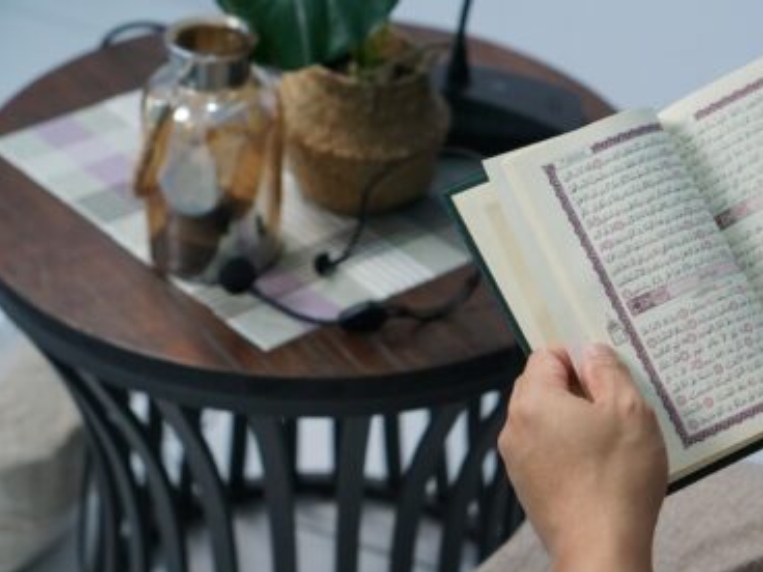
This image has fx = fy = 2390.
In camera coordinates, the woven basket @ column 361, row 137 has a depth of 6 ft.
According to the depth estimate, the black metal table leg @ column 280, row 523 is 6 ft from the camera.
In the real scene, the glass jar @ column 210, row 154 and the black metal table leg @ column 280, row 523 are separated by 1 ft, point to point.
